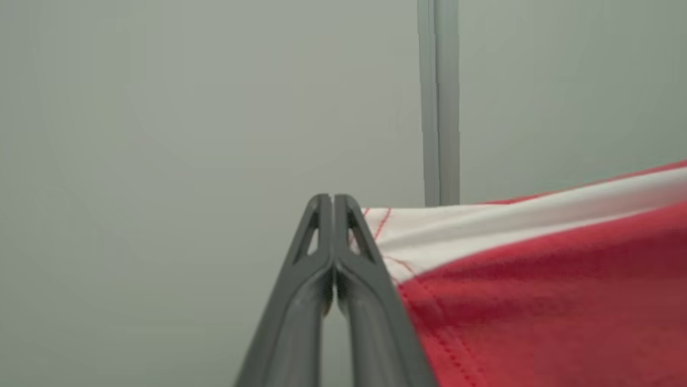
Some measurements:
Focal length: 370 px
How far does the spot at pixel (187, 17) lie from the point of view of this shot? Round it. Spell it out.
forty-one centimetres
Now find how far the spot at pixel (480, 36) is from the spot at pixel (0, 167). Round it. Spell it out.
sixty-one centimetres
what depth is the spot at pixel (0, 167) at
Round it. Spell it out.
forty centimetres
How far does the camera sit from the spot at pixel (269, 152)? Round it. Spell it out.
forty-nine centimetres
